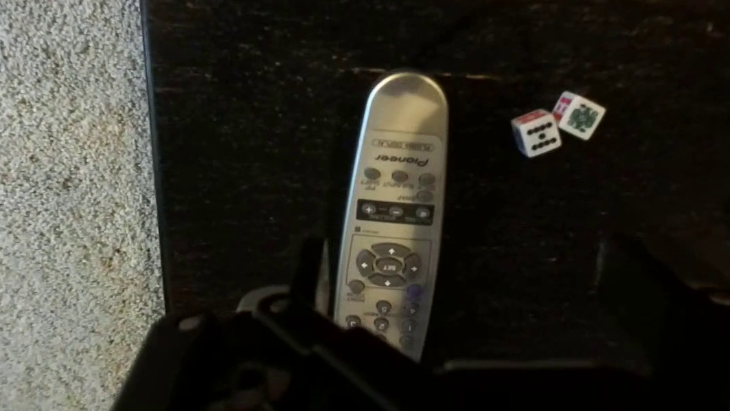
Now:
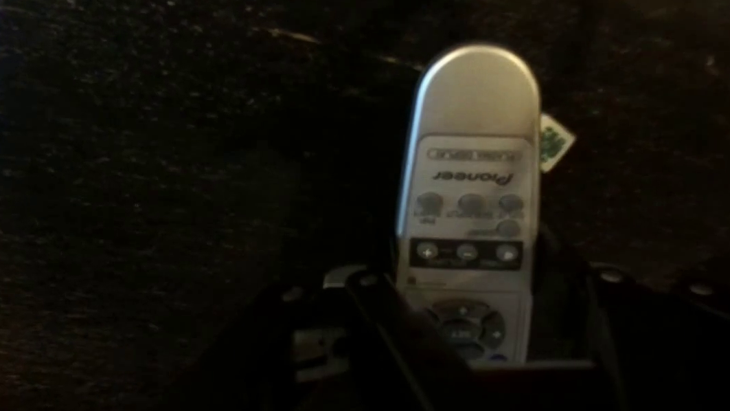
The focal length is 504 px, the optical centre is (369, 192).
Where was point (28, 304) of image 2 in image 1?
[199, 306]
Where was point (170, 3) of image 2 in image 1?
[277, 63]
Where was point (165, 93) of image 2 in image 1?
[282, 130]
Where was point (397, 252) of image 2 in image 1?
moved
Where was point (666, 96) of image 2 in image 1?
[677, 61]
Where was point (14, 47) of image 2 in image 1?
[173, 116]
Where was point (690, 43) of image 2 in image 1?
[689, 15]
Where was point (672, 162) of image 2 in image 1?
[694, 114]
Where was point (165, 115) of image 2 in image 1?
[284, 146]
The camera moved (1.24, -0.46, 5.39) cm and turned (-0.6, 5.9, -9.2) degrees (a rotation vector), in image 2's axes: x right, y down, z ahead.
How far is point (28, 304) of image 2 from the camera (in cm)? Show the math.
Match in image 1: (199, 306)
Lens distortion: small
Without the rotation = (199, 306) rotated by (0.6, -5.9, 9.2) degrees = (123, 271)
Disparity in x = 123 - 28 = 95 px
Pixels from centre = 123 - 369 = -246 px
Depth = (focal length * move right - pixels from centre * move ahead) / disparity = (504 * 1.24 - (-246) * 5.39) / 95 = (624.96 - (-1325.94)) / 95 = 1950.9 / 95 = 20.5 cm
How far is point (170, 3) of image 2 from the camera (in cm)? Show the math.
Match in image 1: (277, 63)
Lens distortion: small
Without the rotation = (277, 63) rotated by (0.6, -5.9, 9.2) degrees = (245, 37)
Disparity in x = 245 - 170 = 75 px
Pixels from centre = 245 - 369 = -124 px
Depth = (focal length * move right - pixels from centre * move ahead) / disparity = (504 * 1.24 - (-124) * 5.39) / 75 = (624.96 - (-668.36)) / 75 = 1293.32 / 75 = 17.2 cm
